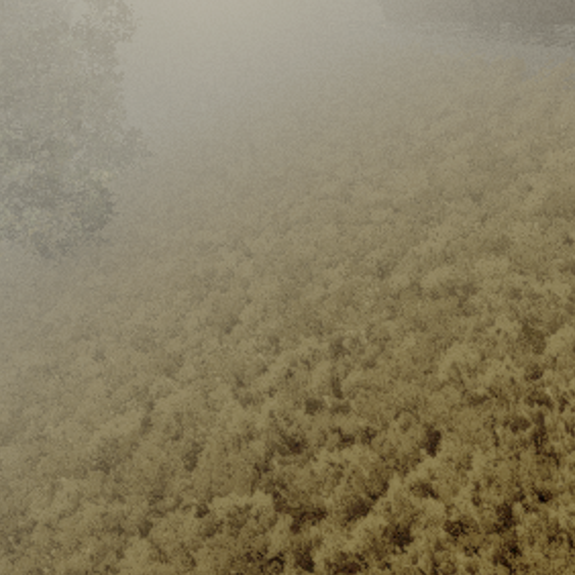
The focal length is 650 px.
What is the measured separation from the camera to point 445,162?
16272 millimetres

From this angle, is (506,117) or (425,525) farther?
(506,117)

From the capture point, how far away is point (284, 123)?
32.0 metres

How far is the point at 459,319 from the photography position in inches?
413

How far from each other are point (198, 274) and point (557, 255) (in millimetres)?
10335

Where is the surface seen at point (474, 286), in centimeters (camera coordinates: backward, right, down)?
(-1112, 323, -4)

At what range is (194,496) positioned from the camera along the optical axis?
10135 mm

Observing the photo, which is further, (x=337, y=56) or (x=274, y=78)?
(x=274, y=78)

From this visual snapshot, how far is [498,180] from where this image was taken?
45.7 feet

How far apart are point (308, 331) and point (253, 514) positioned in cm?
408

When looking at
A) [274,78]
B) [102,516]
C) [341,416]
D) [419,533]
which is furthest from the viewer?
[274,78]

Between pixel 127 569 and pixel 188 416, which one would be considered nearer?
pixel 127 569

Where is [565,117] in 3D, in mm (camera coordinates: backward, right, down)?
(-15019, 6916, -4181)

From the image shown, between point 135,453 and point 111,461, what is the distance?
3.46ft

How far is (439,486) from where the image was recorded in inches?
312

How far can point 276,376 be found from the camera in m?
11.3

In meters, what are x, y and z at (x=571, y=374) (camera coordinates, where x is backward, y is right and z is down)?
(-8.34, 3.66, 1.08)

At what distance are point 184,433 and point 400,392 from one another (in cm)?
392

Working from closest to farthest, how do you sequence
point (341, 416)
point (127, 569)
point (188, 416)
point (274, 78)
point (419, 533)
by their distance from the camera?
point (419, 533), point (127, 569), point (341, 416), point (188, 416), point (274, 78)

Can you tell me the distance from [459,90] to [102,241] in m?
14.6

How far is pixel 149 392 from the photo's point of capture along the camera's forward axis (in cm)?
1348
